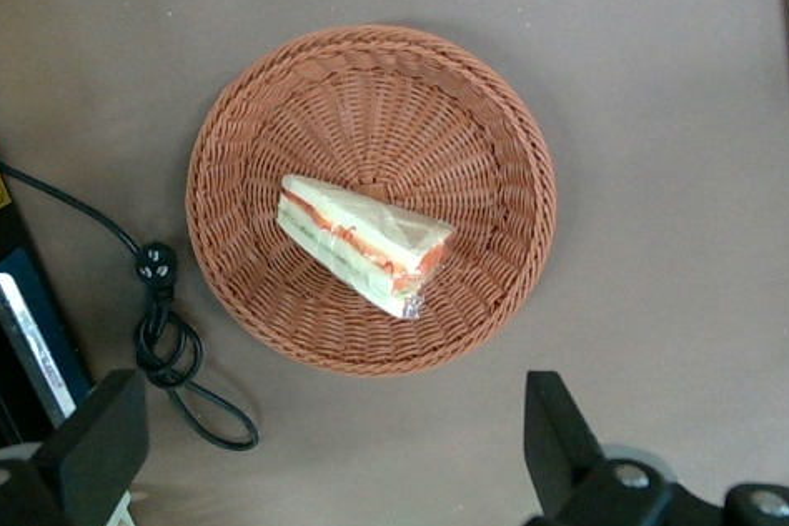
In tool coordinates, the vertical delta from the gripper's pointing axis to the reddish-brown woven basket at <387, 114> is 0.038 m up.
Measured sideways from the fingers, the position of the reddish-brown woven basket at <387, 114> is 0.013 m right.
Depth-wise, along the approach, the reddish-brown woven basket at <387, 114> lies in front of the fingers by 0.387 m.
